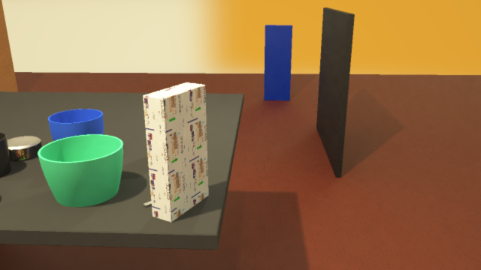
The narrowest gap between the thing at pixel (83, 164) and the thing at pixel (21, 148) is 186mm.
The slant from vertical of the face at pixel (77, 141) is 4 degrees.
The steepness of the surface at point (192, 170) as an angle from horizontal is 90 degrees.
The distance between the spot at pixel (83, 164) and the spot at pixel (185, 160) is 174mm.
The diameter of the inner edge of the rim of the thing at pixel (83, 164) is 141mm.
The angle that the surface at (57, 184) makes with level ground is 79 degrees.
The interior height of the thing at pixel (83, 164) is 88mm.
